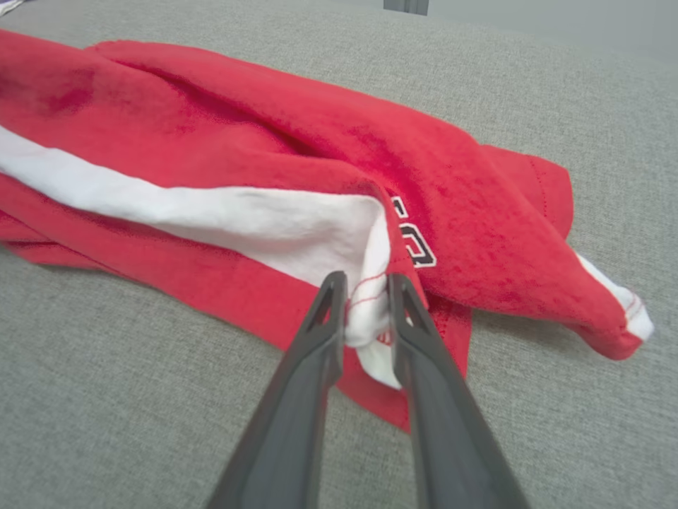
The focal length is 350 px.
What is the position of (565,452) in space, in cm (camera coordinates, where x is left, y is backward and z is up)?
(-8.2, -12.1, -7.1)

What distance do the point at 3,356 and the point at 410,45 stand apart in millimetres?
313

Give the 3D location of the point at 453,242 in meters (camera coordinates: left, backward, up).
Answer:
(-0.038, -0.115, 0.004)

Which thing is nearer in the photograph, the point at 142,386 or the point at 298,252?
the point at 298,252

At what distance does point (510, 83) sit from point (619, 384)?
0.650ft

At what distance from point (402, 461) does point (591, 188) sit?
166mm

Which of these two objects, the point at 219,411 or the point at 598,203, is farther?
the point at 598,203

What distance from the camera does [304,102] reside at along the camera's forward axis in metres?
0.12

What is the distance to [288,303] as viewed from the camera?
0.415ft

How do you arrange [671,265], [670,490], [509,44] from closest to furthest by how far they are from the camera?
[670,490] → [671,265] → [509,44]

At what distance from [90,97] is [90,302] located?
0.296 feet

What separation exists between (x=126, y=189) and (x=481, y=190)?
129mm

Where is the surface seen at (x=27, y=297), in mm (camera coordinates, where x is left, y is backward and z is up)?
(149, -170, -21)

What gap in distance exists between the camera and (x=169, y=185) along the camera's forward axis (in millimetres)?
132

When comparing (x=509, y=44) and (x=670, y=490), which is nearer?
(x=670, y=490)

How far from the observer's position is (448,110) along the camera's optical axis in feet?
0.71

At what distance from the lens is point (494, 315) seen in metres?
0.15

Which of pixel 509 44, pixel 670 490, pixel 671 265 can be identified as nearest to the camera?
pixel 670 490

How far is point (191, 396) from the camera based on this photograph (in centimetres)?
14.1

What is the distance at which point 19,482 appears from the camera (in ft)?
0.44

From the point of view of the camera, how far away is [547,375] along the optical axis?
0.13 m

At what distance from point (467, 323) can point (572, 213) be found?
7.7cm

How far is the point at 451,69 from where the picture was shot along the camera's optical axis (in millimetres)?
244
